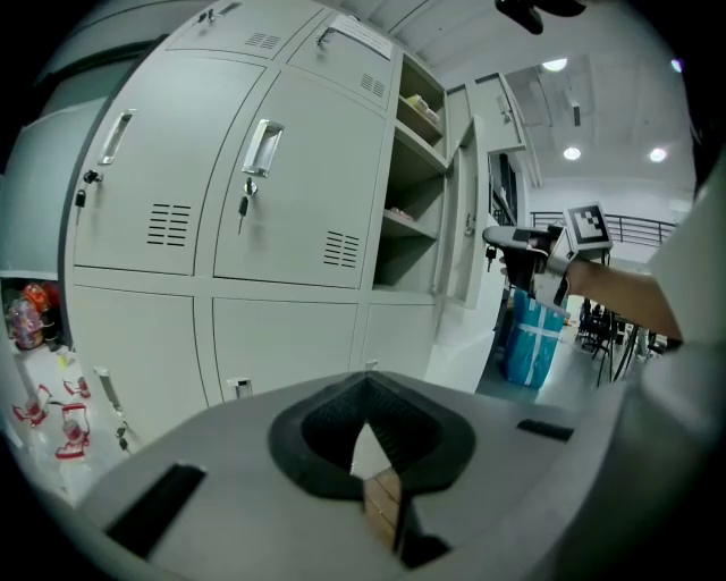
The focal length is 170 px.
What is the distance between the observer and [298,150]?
241 mm

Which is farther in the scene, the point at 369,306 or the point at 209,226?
the point at 369,306

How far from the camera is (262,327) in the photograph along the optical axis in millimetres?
259

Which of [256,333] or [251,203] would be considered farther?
[256,333]

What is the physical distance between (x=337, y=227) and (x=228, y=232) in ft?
0.60

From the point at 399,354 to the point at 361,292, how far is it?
0.768ft

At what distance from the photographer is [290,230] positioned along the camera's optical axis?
0.26 meters

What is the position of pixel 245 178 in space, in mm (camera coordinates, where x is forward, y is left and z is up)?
(208, 182, 170)

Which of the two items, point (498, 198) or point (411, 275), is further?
point (498, 198)

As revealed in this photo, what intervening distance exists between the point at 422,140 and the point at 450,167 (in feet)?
0.44

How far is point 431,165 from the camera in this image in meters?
0.46

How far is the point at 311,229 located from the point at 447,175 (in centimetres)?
50.3

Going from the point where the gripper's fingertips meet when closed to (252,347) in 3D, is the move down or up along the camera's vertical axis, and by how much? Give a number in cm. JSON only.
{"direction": "down", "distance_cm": 4.9}

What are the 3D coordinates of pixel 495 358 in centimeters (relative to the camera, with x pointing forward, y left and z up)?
(148.0, -140.6, -74.8)

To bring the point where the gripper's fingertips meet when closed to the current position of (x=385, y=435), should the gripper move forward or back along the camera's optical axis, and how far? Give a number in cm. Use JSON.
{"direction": "back", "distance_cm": 2.8}

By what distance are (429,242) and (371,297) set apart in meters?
0.36

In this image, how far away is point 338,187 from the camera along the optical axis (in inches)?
11.56

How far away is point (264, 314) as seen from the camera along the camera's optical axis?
10.19 inches

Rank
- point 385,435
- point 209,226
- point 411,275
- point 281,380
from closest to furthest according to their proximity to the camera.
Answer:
point 385,435 < point 209,226 < point 281,380 < point 411,275

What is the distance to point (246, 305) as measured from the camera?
24.1cm

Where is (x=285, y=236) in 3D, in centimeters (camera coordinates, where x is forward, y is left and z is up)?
(25.9, 12.7, 8.4)

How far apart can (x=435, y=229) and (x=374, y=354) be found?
0.47m

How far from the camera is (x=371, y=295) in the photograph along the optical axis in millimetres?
373

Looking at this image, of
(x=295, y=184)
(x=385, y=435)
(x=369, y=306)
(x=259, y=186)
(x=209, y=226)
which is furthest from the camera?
(x=369, y=306)

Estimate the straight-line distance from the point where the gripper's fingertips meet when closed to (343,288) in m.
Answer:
0.23

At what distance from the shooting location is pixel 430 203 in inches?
22.98

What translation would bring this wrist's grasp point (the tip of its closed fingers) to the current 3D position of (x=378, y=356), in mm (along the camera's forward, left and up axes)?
(306, -31, -122)
